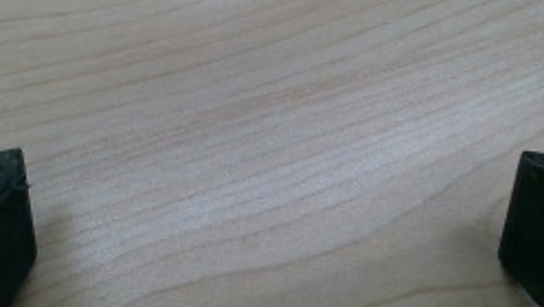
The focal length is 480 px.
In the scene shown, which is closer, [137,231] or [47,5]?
[137,231]

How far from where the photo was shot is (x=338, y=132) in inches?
4.21

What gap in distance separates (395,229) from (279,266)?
2.5 centimetres

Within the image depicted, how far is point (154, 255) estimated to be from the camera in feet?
0.300

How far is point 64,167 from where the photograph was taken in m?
0.097

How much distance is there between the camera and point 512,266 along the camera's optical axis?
0.096 meters

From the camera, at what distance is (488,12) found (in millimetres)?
126

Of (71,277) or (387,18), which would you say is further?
(387,18)

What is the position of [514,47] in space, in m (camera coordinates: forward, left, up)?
(0.122, -0.058, 0.026)

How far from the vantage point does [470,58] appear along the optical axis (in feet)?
0.392

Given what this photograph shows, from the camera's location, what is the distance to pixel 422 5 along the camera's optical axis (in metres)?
0.125

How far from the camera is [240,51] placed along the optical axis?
0.375 ft

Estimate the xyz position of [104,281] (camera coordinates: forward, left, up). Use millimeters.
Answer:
(88, 33, -25)

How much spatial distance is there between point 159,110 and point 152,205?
0.88 inches

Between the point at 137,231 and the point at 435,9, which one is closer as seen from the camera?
the point at 137,231

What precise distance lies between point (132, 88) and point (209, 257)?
4.3 cm

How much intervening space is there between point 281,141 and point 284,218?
17mm

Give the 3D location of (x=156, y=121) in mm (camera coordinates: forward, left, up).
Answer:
(104, 26, 7)

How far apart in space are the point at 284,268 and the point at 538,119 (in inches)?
2.66

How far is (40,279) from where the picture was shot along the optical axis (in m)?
0.087
